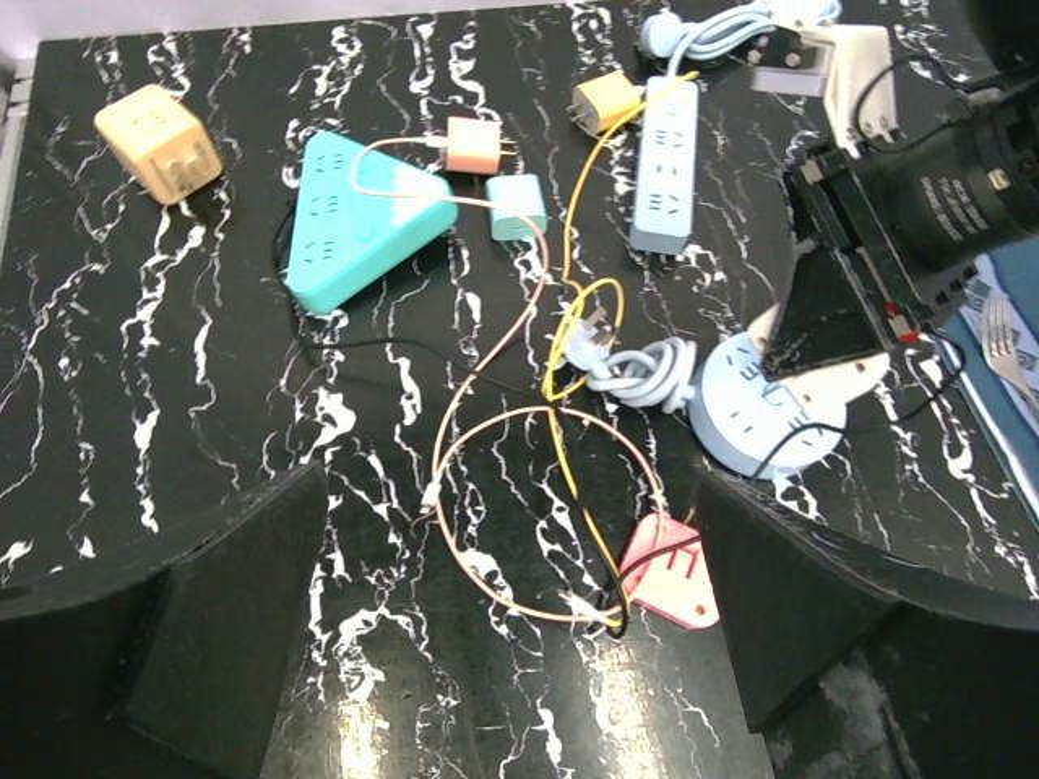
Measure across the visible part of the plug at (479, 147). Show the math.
True size ≈ 4.4 cm
Endpoints: (479, 174), (481, 120)
Size in pixels = √((481 − 479)² + (174 − 120)²) = 54 px
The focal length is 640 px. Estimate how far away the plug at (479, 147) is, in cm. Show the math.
Depth = focal length × true size ÷ size in pixels = 640 × 4.4 ÷ 54 = 52.1 cm
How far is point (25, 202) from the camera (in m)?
0.494
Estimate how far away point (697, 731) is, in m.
0.366
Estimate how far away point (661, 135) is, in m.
0.521
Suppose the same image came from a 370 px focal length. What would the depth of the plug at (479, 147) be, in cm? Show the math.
Depth = focal length × true size ÷ size in pixels = 370 × 4.4 ÷ 54 = 30.1 cm
